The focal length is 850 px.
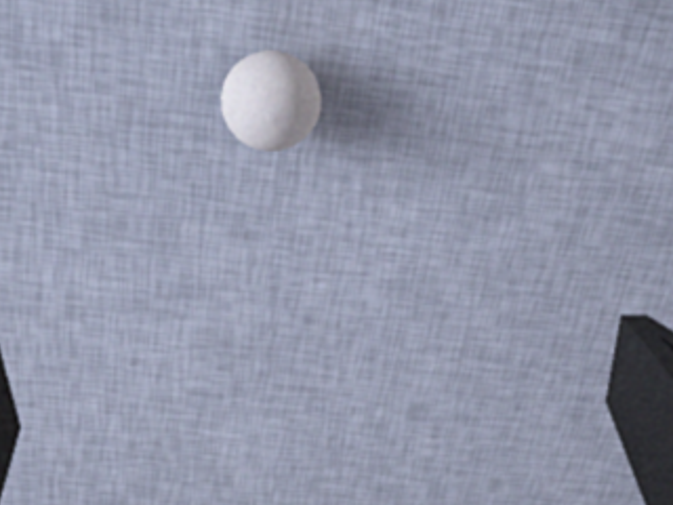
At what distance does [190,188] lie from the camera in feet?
1.314

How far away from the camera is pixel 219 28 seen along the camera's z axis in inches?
14.44

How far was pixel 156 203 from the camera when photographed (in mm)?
403

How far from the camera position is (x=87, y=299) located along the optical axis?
42.4 centimetres

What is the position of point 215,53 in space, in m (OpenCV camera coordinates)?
(-0.054, -0.088, 0.372)

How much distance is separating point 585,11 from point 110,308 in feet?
0.877

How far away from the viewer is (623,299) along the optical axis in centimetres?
44.9

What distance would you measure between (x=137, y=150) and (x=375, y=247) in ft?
0.410

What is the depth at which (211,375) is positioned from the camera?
451 millimetres

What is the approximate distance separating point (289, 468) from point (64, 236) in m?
0.185

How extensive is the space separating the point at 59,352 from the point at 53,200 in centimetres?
8.7

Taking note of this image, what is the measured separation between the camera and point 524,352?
1.508ft

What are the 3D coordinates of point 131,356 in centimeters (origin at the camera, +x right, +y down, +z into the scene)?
(-10.8, 5.5, 44.2)

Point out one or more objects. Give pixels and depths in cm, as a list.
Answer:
- ball (270, 99): 34.1 cm

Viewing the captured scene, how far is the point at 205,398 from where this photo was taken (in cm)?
45.8
